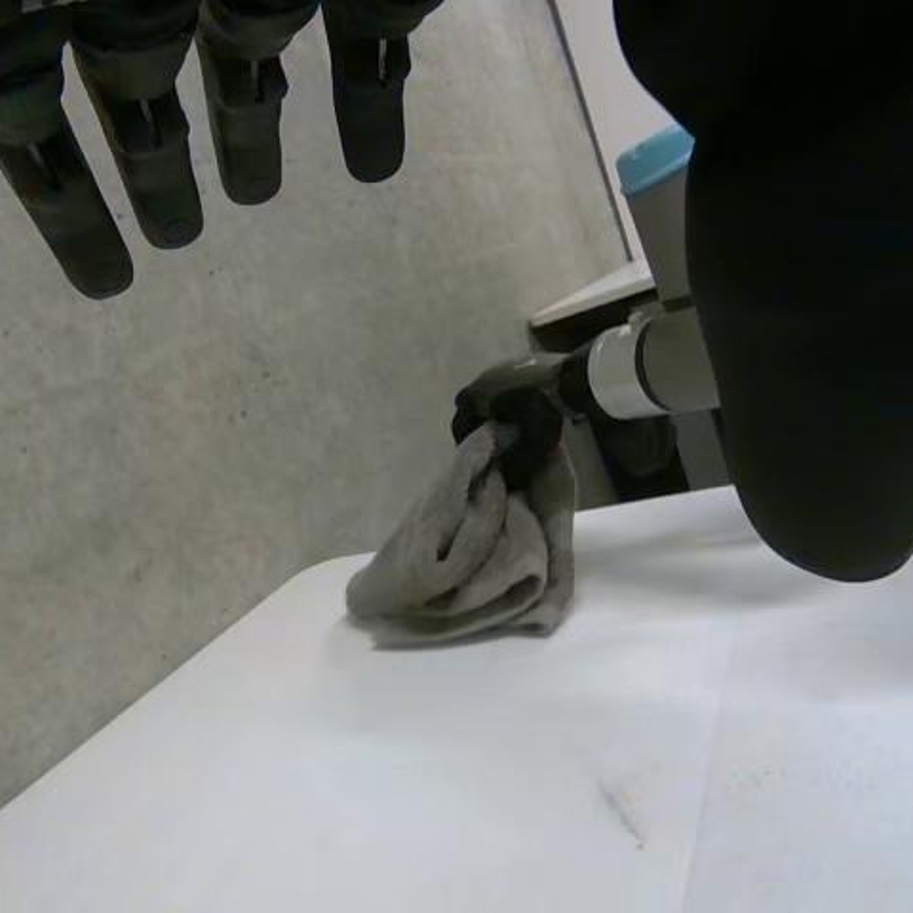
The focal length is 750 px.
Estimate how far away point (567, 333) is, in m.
1.855
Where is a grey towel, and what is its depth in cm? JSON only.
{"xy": [478, 560], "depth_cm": 55.8}
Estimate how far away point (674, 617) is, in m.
0.493
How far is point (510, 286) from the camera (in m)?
1.705
